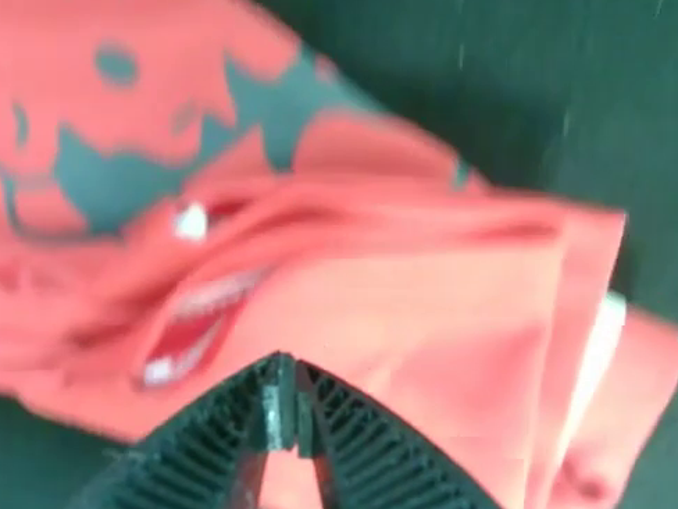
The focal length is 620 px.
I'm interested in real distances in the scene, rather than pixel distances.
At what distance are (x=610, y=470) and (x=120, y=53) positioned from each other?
0.564 feet

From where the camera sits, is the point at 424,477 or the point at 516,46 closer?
the point at 424,477

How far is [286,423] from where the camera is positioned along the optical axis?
0.391 ft

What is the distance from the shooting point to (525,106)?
6.86 inches

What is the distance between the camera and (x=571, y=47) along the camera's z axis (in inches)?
6.77

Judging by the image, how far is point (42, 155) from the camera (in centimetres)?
16.6

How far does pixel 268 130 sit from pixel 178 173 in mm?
27

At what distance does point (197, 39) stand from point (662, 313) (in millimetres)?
152

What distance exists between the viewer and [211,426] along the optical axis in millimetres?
104

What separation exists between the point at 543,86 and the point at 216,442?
13.0 centimetres

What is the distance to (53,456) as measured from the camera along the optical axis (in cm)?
18.6

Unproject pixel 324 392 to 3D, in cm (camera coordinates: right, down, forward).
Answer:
(-0.3, 2.6, 11.7)

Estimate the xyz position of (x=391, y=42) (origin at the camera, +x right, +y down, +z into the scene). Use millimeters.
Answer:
(14, -56, 170)

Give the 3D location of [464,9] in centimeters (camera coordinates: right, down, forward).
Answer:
(3.3, -6.5, 17.0)

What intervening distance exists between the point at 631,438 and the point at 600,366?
0.079ft

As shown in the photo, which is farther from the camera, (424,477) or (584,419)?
(584,419)

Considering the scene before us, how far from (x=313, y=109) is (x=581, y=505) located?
131 mm

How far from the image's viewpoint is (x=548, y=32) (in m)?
0.171

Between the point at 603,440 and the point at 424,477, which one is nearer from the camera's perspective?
the point at 424,477

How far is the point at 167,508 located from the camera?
8.6 cm

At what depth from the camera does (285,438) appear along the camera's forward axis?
120 millimetres
